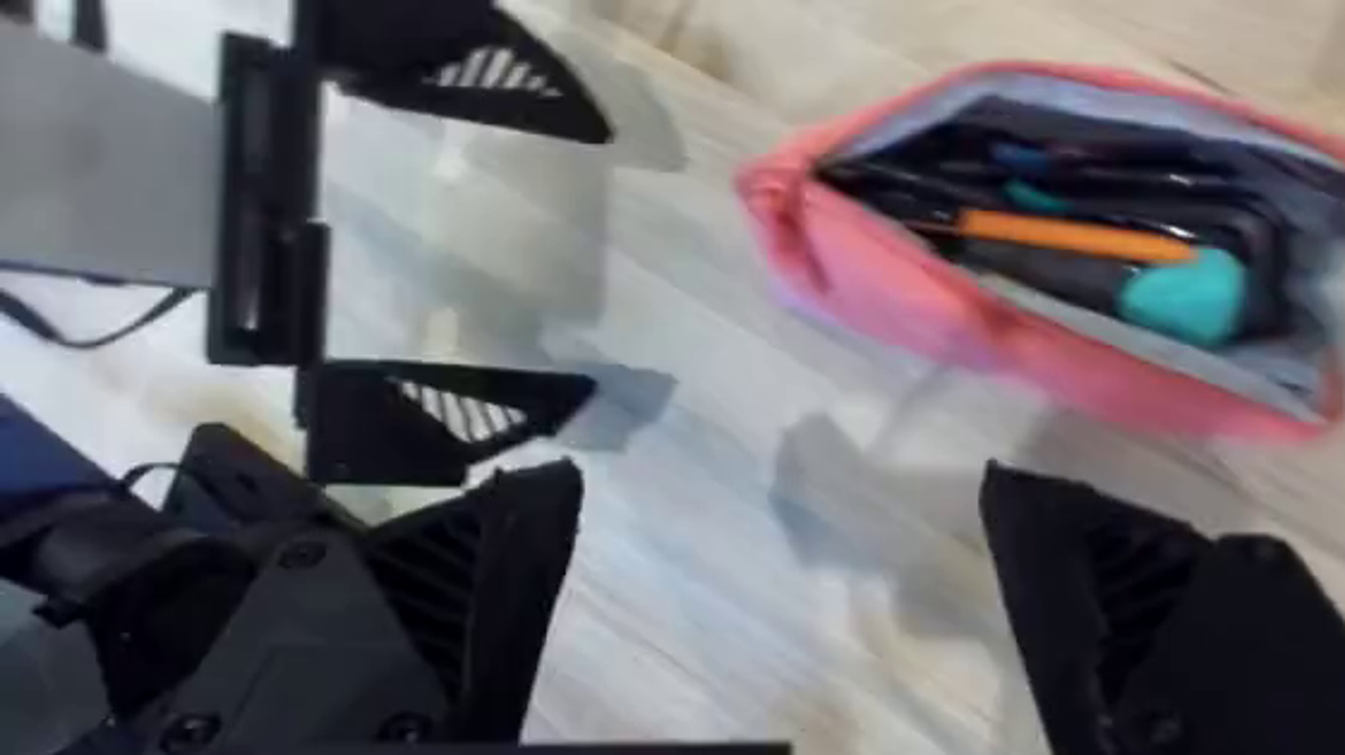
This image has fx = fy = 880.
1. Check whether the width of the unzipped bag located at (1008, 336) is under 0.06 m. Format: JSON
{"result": false}
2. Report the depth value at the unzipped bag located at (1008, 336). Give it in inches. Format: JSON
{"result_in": 11.9}
